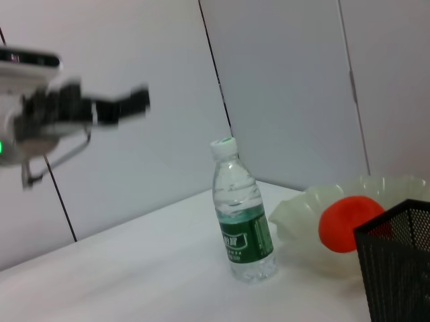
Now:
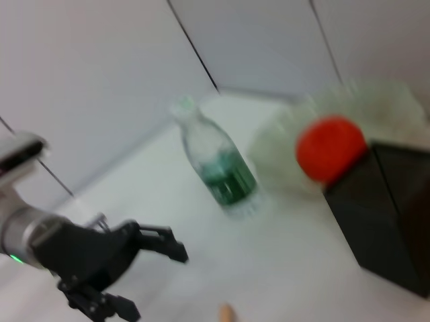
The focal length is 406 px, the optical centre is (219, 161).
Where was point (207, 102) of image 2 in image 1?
hidden
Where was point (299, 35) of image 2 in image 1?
[339, 127]
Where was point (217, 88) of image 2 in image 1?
hidden
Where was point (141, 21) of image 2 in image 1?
[193, 96]
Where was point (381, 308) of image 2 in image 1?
out of view
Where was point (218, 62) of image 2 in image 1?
[252, 148]
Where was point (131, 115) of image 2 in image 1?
[157, 175]
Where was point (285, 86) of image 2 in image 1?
[313, 179]
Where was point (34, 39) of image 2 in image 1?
[97, 81]
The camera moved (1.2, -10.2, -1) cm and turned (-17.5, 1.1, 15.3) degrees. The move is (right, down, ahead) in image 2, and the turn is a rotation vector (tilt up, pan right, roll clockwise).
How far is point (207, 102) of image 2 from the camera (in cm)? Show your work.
In image 1: hidden, so can't triangulate
Estimated depth ~ 95.0 cm
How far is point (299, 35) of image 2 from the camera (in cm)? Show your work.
In image 1: (339, 127)
Lens distortion: small
With the camera's turn undone = (339, 127) rotated by (17.5, -1.1, -15.3) degrees = (309, -37)
Disparity in y = -37 - 35 = -72 px
Pixels from centre = -37 - 161 = -198 px
Depth = (focal length * move down - pixels from centre * move ahead) / disparity = (406 * (-10.2) - (-198) * (-1)) / (-72) = (-4141.2 - 198) / (-72) = -4339.2 / (-72) = 60.3 cm
